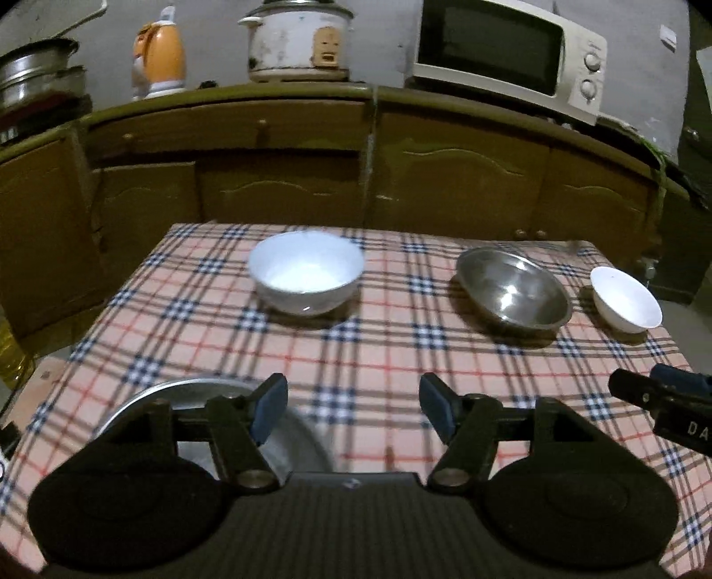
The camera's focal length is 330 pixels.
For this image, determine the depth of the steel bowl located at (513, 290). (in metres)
0.434 metres
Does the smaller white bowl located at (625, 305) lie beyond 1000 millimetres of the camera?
no
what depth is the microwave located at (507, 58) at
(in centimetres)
50.7 centimetres
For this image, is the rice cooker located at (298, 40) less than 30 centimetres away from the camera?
no
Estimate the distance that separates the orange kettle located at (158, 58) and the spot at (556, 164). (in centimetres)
98.0 centimetres
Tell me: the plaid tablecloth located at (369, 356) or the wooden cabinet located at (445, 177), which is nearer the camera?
the plaid tablecloth
